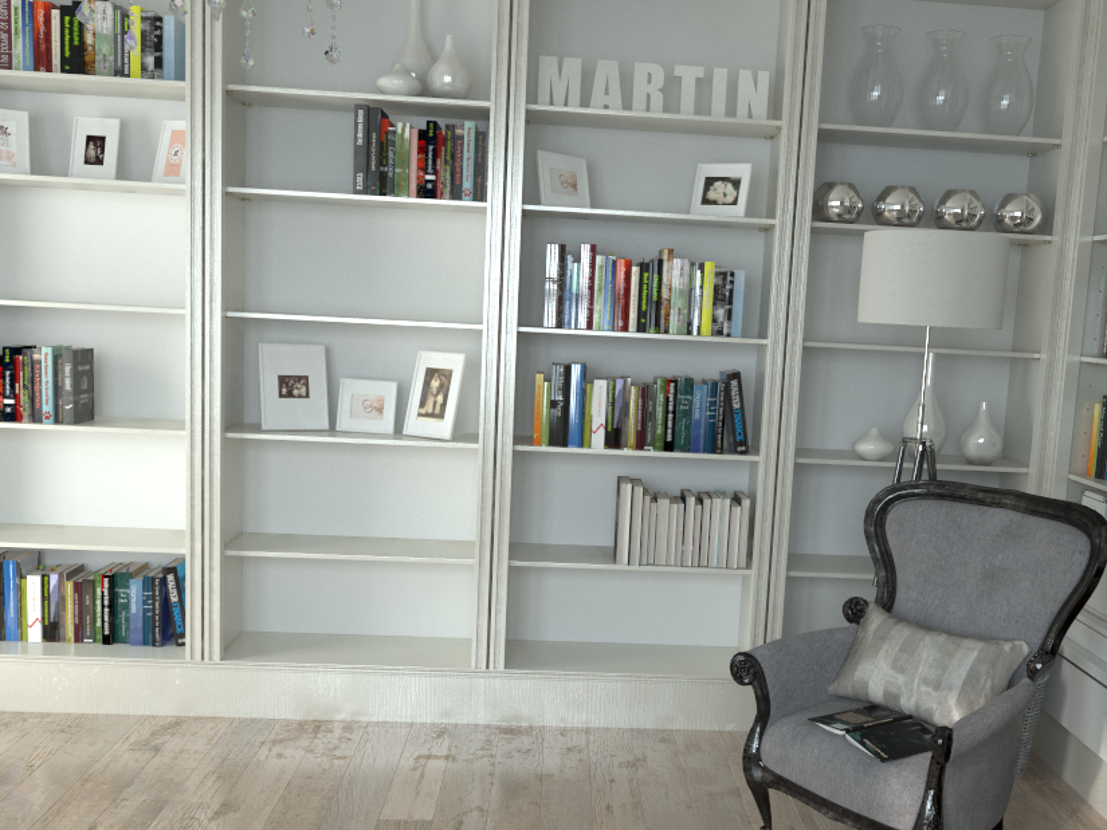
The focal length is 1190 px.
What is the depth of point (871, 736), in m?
3.06
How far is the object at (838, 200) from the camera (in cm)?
413.6
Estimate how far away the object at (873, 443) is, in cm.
423.4
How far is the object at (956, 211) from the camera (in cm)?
416.8
